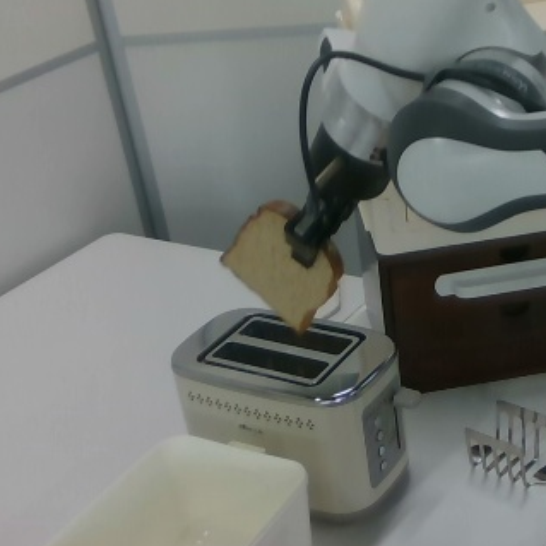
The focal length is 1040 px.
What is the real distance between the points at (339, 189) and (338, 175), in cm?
1.4
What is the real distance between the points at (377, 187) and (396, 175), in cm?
16.3
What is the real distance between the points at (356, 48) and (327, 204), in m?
0.15
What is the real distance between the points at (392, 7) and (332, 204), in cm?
20.5
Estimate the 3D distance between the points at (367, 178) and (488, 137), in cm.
20.8
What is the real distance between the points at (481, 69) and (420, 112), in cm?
6.5
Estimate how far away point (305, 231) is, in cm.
90.4
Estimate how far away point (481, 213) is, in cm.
72.0
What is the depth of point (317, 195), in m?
0.91
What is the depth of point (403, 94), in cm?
79.4
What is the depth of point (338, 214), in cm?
93.2
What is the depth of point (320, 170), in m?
0.89
